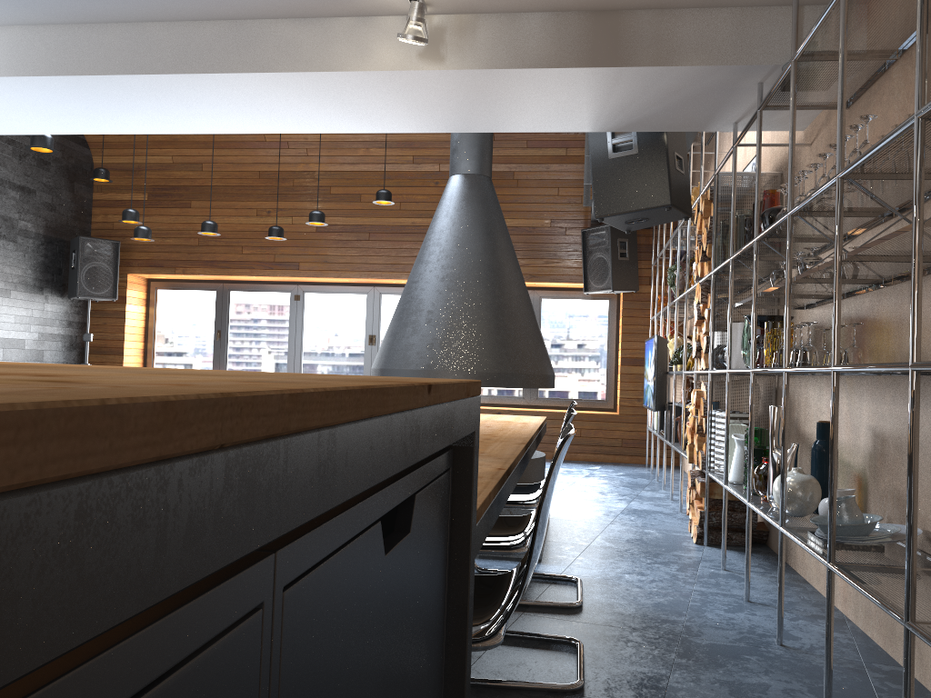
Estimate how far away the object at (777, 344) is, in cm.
353.2
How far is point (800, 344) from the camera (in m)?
3.086
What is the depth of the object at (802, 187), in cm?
308.7
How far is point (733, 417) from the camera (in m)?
4.674
